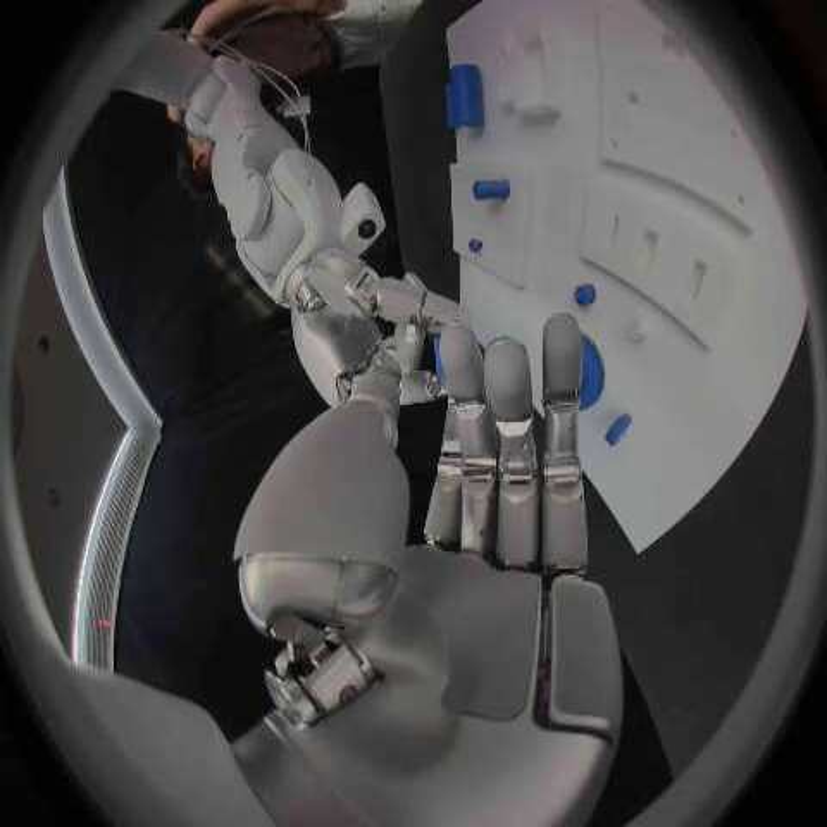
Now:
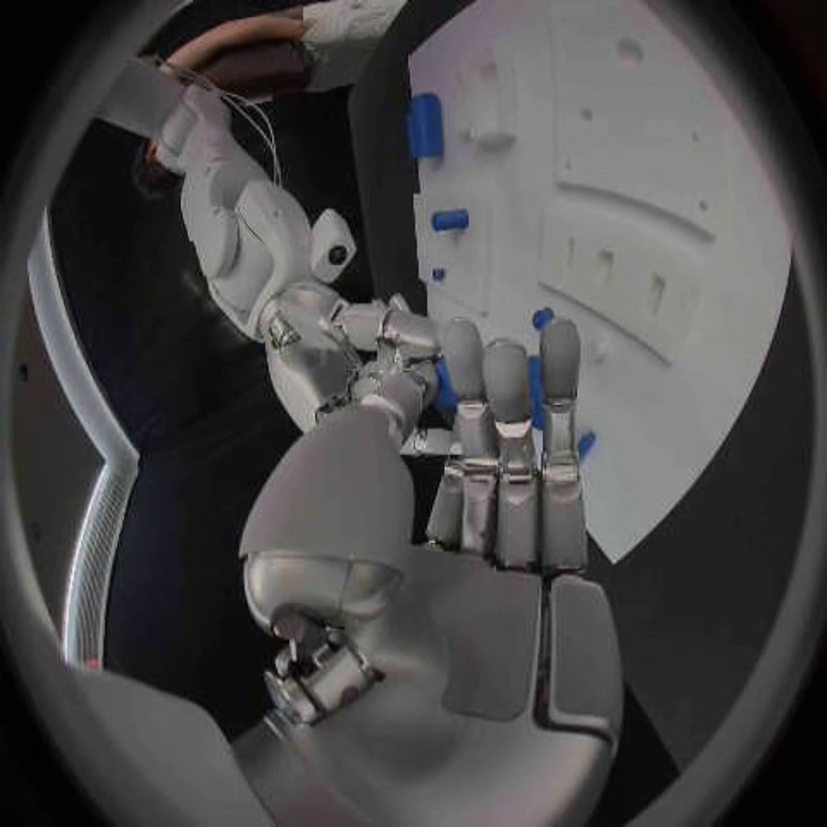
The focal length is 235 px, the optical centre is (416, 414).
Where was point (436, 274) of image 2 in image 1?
[473, 245]
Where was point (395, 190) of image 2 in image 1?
[431, 160]
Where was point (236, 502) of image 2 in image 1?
[259, 466]
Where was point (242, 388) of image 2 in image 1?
[267, 356]
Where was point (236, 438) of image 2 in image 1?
[261, 404]
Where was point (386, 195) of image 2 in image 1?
[421, 165]
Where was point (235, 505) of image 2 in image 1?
[257, 470]
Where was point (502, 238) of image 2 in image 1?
[544, 211]
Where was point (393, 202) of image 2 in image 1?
[428, 172]
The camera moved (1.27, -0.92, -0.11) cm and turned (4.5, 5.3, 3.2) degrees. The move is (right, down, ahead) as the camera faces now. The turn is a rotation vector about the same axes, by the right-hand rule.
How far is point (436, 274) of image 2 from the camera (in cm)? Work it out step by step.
Match in image 1: (473, 245)
Lens distortion: too large to triangulate
Depth ≈ 27.3 cm
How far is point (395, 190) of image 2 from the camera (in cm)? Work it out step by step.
Match in image 1: (431, 160)
Lens distortion: too large to triangulate
Depth ≈ 34.3 cm
